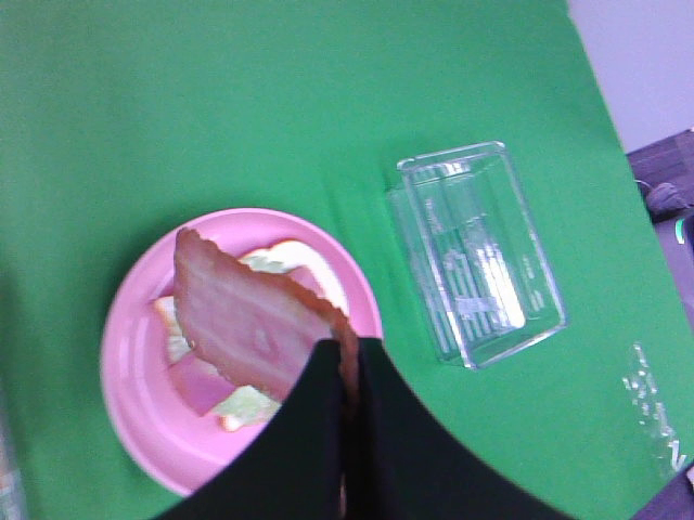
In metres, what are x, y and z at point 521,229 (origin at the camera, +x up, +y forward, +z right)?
(0.007, 0.565, 0.185)

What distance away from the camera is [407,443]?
77 millimetres

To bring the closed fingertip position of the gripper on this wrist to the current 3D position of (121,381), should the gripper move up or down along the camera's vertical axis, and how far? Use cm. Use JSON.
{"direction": "down", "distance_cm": 6.3}

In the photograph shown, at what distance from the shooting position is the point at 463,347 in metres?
0.456

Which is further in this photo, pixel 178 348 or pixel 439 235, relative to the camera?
pixel 439 235

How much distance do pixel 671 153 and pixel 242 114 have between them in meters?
2.051

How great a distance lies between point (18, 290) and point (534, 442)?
47.1cm

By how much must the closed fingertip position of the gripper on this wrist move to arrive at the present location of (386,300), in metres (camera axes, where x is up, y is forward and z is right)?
(-0.028, 0.370, 0.038)

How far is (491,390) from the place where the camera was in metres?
0.524

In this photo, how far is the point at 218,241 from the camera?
419 millimetres

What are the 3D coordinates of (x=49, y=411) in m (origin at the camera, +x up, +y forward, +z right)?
(-0.113, 0.349, -0.191)

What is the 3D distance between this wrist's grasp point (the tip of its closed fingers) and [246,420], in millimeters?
286

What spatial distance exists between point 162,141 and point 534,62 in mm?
484

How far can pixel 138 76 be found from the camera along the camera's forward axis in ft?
1.427

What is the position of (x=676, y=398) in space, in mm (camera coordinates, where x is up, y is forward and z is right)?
(-197, 656, 402)

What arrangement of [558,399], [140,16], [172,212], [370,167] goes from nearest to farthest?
[172,212], [140,16], [370,167], [558,399]

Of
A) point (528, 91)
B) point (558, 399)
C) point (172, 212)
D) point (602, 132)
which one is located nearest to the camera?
point (172, 212)

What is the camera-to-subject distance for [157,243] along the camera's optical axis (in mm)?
378

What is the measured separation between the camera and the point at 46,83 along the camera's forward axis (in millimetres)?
400

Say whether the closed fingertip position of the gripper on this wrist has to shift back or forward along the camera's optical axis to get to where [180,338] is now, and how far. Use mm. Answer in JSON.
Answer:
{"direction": "forward", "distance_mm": 251}

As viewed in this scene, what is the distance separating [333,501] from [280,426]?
0.065ft

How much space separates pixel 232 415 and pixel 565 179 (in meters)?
0.486

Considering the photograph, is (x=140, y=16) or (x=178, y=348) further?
(x=140, y=16)

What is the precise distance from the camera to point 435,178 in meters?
0.549

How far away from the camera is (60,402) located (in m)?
0.353

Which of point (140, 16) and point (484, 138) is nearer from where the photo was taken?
point (140, 16)

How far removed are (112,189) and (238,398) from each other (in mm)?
181
